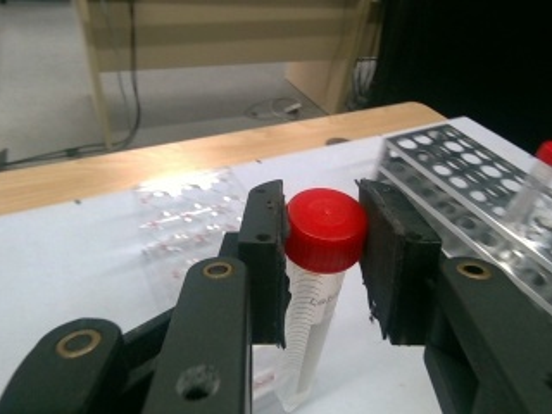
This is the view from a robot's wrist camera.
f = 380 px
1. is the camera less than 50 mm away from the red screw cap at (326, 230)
No.
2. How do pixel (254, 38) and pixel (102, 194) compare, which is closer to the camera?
Pixel (102, 194).
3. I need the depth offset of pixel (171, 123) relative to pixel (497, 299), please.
1749 mm.
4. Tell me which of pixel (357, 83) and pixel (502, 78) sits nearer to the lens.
Pixel (502, 78).
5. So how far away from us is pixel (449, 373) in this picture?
71 mm.
